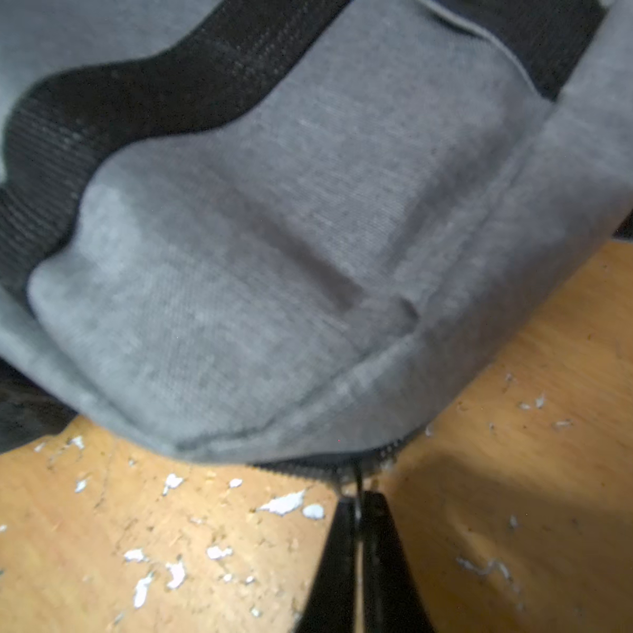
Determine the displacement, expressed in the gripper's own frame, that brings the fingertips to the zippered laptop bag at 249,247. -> left: 0.8 inches, up: 2.6 inches, forward: 0.3 inches
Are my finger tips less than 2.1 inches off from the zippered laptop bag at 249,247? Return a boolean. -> false
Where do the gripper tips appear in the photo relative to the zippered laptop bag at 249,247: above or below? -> below
